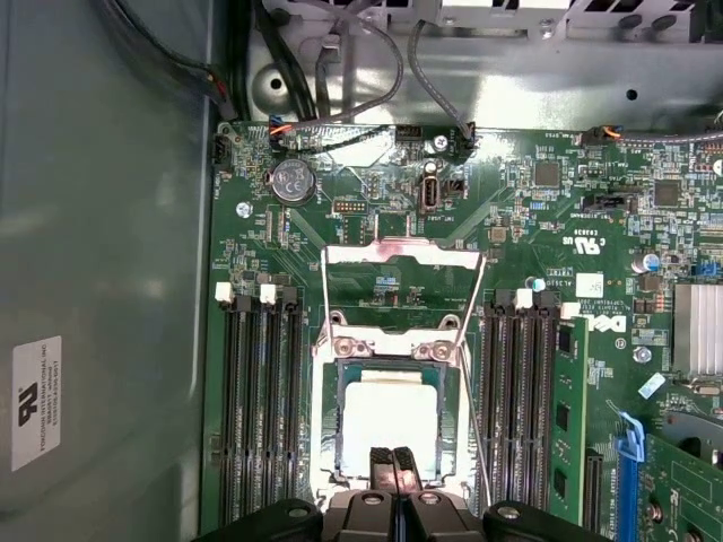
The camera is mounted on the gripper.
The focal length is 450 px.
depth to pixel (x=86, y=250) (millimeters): 128
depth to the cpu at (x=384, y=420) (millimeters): 207
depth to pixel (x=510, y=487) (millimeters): 211
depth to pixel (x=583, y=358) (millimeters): 182
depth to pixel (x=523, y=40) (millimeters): 230
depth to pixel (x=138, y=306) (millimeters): 159
